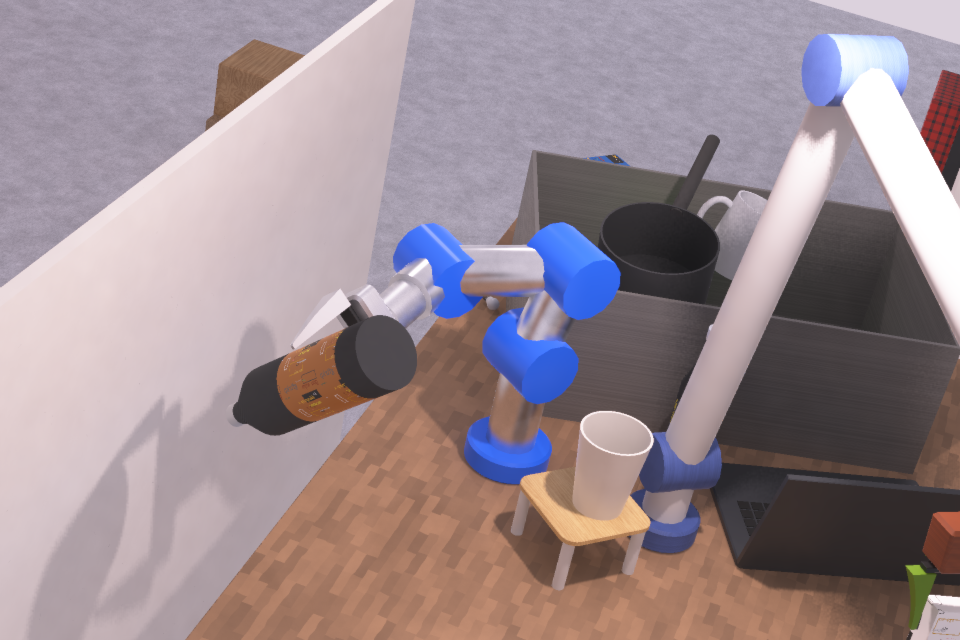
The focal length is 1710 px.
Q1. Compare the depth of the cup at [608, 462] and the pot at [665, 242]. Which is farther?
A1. the pot

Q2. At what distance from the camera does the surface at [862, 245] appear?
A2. 2.73m

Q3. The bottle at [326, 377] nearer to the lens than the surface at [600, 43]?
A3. yep

